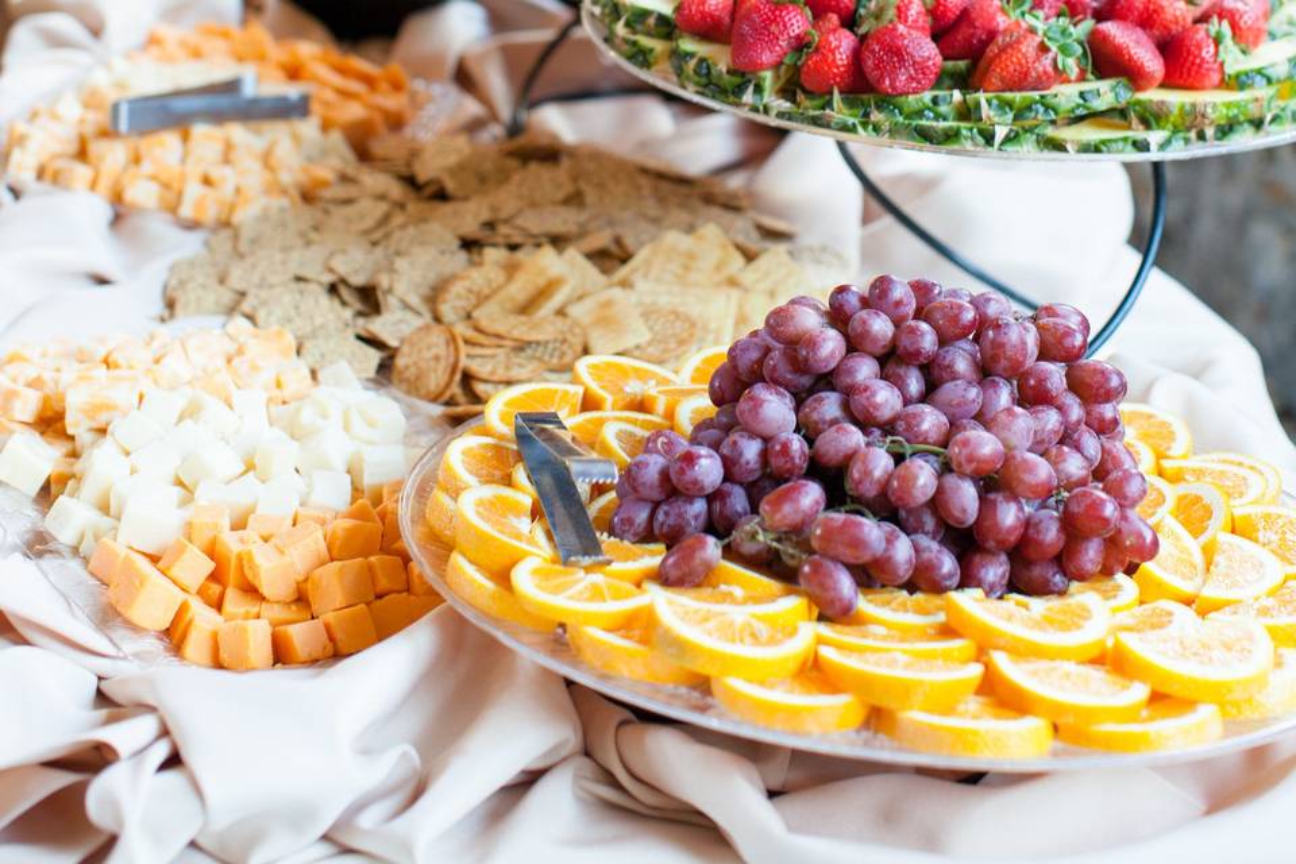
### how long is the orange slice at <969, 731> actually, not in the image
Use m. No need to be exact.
About 0.06 metres.

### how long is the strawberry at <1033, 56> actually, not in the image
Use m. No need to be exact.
About 0.05 metres.

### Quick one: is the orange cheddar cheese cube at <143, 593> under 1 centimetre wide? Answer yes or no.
No.

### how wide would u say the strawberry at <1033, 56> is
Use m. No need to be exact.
About 0.03 metres.

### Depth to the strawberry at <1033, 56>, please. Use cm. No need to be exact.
About 82 centimetres.

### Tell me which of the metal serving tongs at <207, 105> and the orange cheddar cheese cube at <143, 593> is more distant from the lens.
The metal serving tongs.

